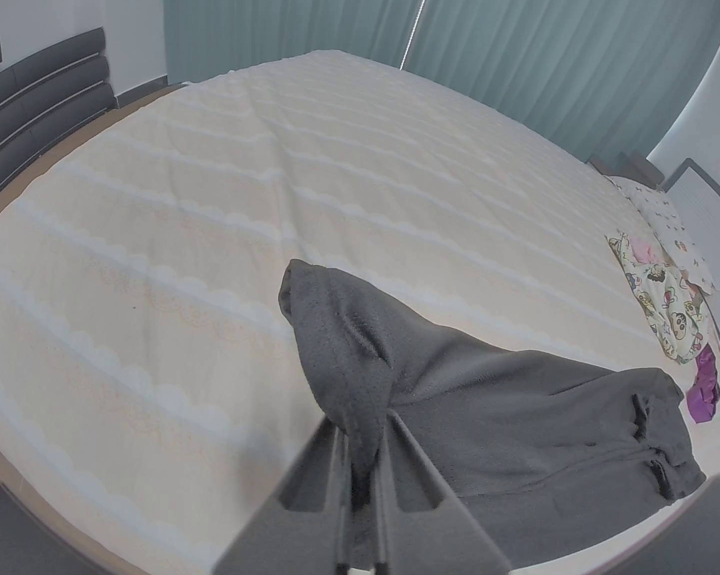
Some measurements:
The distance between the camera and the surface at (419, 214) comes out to 28.7 cm.
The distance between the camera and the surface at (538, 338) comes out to 23.2 cm.
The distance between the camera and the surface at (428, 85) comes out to 81.8 cm.
